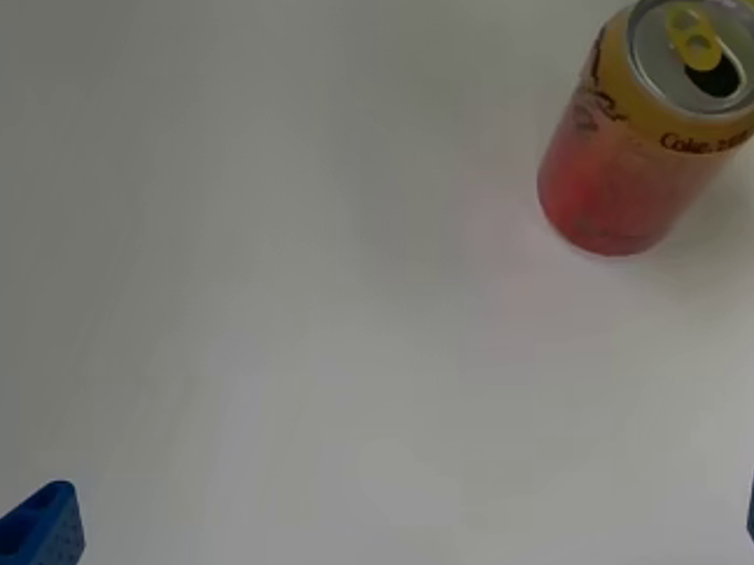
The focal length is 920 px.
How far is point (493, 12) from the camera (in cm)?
44.6
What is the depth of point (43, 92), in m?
0.395
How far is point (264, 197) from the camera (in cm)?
38.9
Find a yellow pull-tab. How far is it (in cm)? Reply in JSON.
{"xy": [696, 43], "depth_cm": 30.5}
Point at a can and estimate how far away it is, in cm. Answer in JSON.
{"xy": [661, 99], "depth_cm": 29.8}
